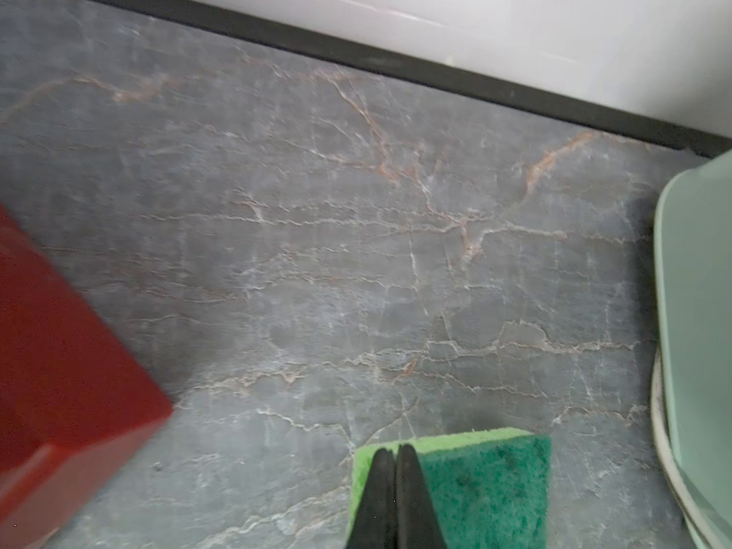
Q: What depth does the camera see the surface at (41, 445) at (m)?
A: 0.114 meters
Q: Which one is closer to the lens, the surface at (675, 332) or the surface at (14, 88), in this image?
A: the surface at (675, 332)
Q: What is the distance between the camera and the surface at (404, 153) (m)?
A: 0.223 meters
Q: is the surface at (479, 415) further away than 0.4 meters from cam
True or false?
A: false
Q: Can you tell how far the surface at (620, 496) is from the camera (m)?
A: 0.180 meters
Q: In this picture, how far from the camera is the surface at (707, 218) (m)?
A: 0.164 meters
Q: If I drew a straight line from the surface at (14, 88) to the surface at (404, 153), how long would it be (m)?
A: 0.248 meters
